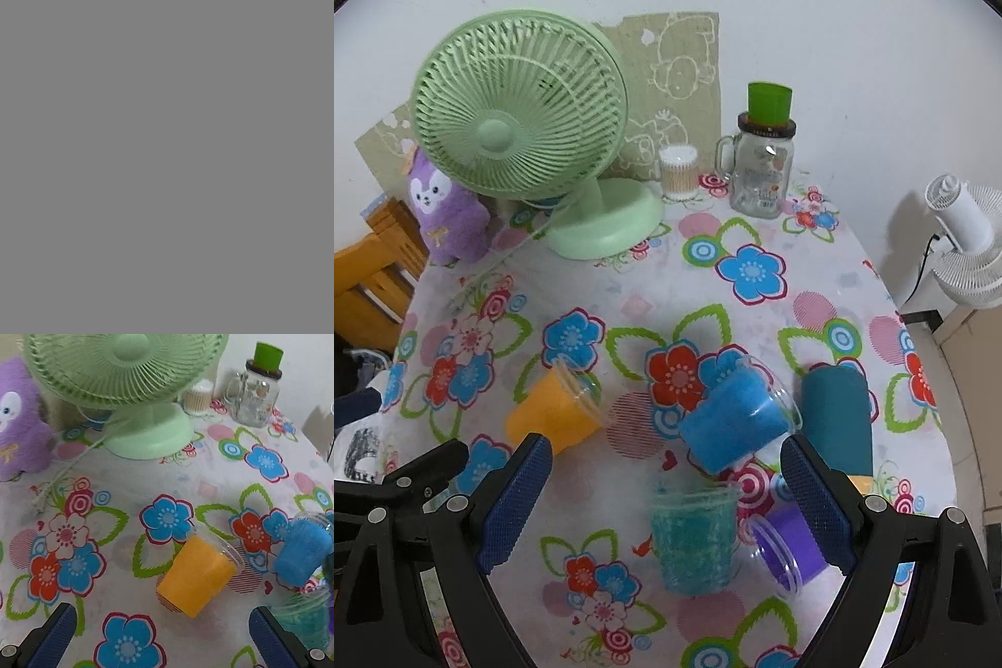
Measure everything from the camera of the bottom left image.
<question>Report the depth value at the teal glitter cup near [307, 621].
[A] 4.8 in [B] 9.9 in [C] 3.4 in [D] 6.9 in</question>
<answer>D</answer>
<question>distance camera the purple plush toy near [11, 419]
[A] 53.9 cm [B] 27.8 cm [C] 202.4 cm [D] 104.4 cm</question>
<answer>B</answer>
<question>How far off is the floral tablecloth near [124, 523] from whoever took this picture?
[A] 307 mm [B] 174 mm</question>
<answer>A</answer>
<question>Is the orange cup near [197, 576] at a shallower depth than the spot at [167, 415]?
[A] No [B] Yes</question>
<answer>B</answer>
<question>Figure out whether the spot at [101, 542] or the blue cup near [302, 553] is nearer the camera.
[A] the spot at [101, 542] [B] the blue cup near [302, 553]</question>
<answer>B</answer>
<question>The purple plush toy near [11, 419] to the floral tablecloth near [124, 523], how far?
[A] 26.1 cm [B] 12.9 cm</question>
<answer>A</answer>
